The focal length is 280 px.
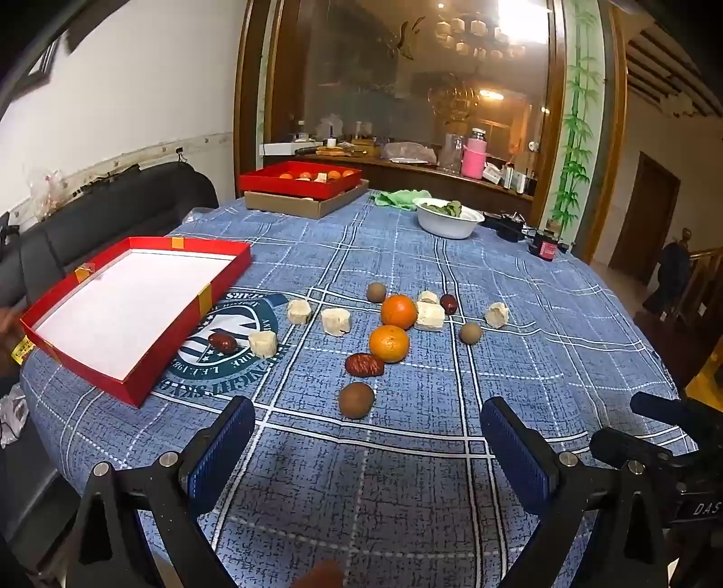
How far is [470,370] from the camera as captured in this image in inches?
9.24

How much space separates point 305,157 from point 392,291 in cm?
97.7

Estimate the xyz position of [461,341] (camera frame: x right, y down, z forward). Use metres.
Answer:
(0.098, 0.020, 0.268)

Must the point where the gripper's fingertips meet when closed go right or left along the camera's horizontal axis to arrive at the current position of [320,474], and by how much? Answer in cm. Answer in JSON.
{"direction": "left", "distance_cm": 2.6}

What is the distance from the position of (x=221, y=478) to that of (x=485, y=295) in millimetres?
351

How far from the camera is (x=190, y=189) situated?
3.488 ft

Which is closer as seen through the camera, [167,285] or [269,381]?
[269,381]

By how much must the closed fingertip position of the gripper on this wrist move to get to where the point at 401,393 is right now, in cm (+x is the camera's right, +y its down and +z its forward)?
(3.0, 2.1, 7.8)

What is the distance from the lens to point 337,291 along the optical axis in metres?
0.311

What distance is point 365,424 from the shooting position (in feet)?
0.601

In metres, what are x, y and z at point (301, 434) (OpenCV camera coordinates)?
(-0.041, 0.075, 0.170)

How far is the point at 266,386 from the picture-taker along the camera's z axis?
20.2 cm

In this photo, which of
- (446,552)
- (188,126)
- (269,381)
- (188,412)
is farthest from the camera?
(188,126)

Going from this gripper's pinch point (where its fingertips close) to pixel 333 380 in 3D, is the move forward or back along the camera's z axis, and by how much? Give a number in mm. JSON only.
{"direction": "forward", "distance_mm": 84}

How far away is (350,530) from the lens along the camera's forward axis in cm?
11.8

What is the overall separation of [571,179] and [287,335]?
1.159 meters

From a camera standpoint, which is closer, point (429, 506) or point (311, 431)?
point (429, 506)

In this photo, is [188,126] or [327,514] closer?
[327,514]

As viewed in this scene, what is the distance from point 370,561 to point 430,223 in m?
0.515

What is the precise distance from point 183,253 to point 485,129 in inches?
43.35

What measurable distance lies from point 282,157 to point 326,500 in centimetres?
129.7

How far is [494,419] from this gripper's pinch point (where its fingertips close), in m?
0.063

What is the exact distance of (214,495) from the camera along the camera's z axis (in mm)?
63

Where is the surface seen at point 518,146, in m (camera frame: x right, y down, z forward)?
(0.605, -0.682, 0.808)

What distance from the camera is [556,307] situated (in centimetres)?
34.1

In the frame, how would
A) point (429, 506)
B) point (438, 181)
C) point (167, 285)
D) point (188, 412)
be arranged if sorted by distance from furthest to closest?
point (438, 181), point (167, 285), point (188, 412), point (429, 506)

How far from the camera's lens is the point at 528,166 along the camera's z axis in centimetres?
82.3
